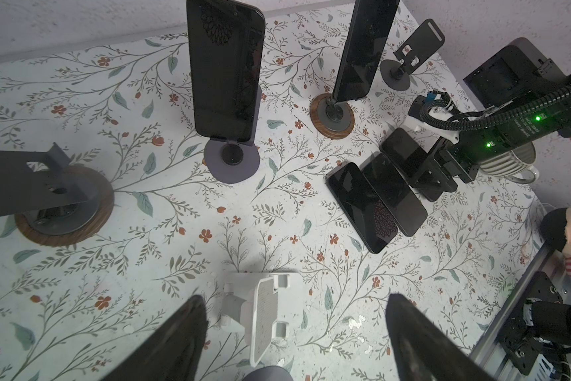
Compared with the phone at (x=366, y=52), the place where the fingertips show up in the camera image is lower.
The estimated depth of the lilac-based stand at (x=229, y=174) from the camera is 13.7 inches.
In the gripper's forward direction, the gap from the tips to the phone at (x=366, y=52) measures 12.2 inches.
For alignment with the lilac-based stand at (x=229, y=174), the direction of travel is left.
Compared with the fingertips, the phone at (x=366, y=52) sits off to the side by 4.1 inches right.
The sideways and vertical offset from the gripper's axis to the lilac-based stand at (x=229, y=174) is 4.2 inches left and 2.4 inches down.
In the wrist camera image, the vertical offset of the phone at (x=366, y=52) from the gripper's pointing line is 3.8 inches up.
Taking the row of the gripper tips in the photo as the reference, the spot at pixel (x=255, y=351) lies below it.
